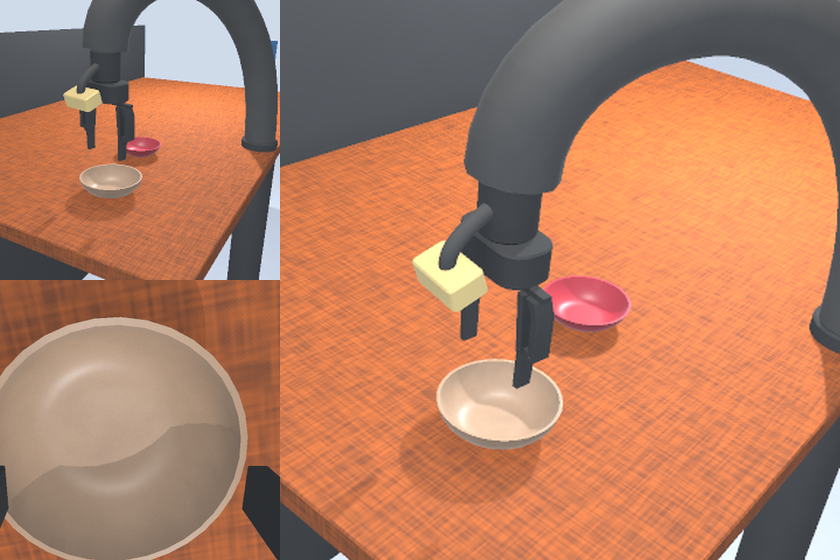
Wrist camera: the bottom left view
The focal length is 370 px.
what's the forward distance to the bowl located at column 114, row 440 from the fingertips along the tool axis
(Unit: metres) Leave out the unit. 0.08
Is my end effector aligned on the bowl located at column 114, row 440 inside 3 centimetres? yep
